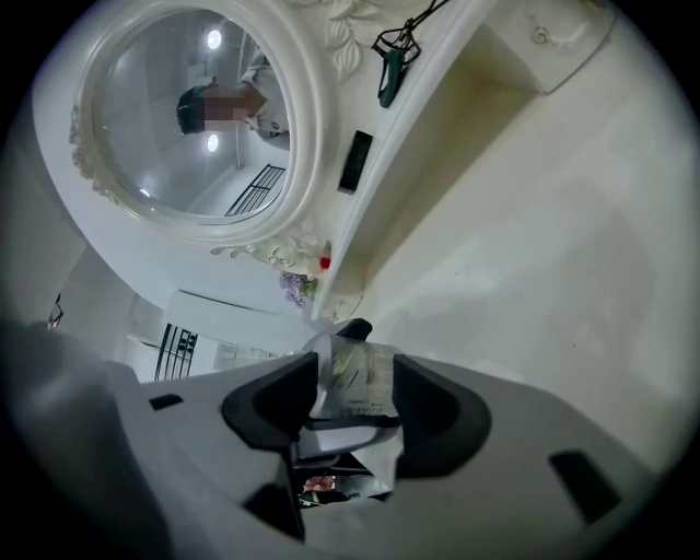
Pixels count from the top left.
The depth of pixel (324, 314) is 0.406 m.
The cap near (352, 377) appears at a camera distance of 0.095 m.
The distance between the camera and pixel (248, 216) comes out to 0.330 m.
